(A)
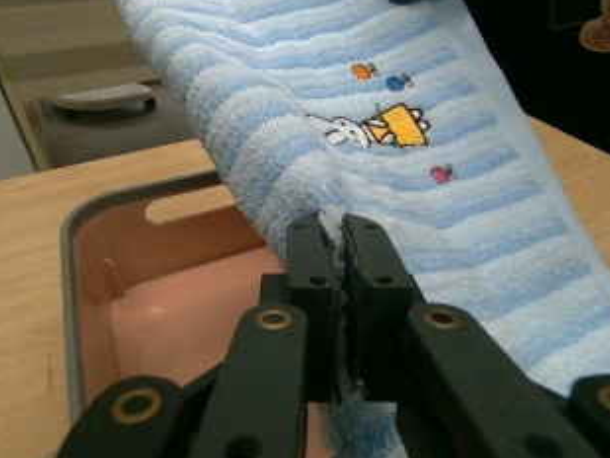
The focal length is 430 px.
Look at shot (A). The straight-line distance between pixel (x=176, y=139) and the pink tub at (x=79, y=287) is 151.5 centimetres.
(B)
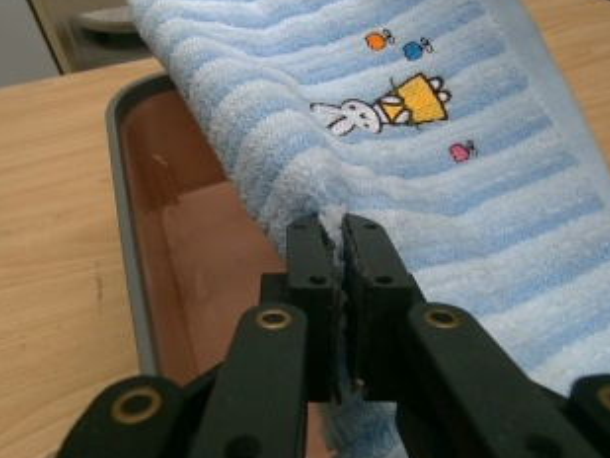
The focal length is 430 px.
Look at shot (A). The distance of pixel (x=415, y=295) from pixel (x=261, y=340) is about 3.1 centimetres.
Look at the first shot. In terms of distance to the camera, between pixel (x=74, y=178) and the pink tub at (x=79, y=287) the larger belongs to pixel (x=74, y=178).
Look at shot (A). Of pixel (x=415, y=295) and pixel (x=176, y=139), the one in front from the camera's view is pixel (x=415, y=295).
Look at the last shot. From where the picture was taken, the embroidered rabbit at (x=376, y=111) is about 18.1 centimetres away.
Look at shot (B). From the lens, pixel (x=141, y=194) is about 21.9 centimetres away.
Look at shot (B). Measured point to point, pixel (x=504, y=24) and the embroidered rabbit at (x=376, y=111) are 7.0 centimetres apart.
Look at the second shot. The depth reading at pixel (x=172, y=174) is 28.7 centimetres.
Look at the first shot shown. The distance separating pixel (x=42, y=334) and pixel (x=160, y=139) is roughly 146.7 centimetres.
